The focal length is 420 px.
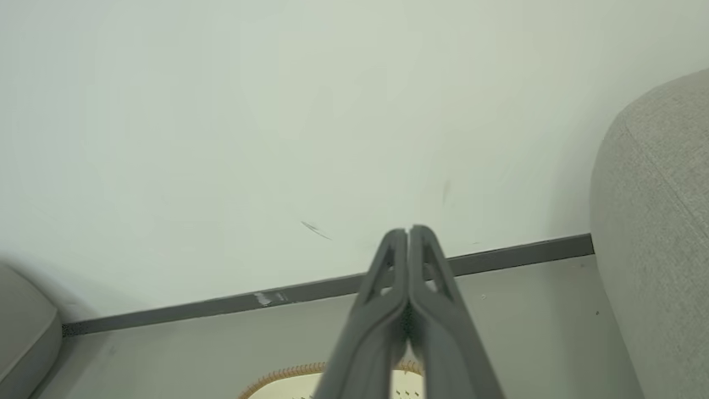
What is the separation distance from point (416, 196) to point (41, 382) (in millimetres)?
1001

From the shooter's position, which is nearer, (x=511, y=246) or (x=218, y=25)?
(x=218, y=25)

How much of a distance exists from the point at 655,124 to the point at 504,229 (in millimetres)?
350

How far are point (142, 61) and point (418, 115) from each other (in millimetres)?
408

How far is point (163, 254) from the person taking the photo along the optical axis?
0.904 m

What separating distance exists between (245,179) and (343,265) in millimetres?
240

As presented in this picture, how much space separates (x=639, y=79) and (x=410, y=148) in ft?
0.997

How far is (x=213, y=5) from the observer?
22.57 inches

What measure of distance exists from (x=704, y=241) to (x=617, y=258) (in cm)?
14.1

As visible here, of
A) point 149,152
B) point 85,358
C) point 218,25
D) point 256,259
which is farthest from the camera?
point 85,358

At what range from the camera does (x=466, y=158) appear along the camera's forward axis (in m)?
0.617

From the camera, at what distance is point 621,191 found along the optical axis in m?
0.366

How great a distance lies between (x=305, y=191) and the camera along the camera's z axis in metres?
0.721

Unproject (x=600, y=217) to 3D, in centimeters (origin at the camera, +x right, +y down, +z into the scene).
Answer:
(26.3, 1.8, 42.9)

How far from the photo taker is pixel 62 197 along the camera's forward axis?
0.873 metres

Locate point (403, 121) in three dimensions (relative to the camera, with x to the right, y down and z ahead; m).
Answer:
(0.072, -0.111, 0.605)

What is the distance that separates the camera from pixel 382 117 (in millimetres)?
610

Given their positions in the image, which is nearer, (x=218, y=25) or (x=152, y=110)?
(x=218, y=25)

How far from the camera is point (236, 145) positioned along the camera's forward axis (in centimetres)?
69.9

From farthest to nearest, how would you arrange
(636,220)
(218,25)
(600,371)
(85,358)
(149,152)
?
(85,358) → (149,152) → (218,25) → (600,371) → (636,220)

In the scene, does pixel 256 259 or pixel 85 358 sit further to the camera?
pixel 85 358

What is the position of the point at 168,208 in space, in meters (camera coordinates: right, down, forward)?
(-0.346, 0.018, 0.821)

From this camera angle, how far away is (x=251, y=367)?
0.789m
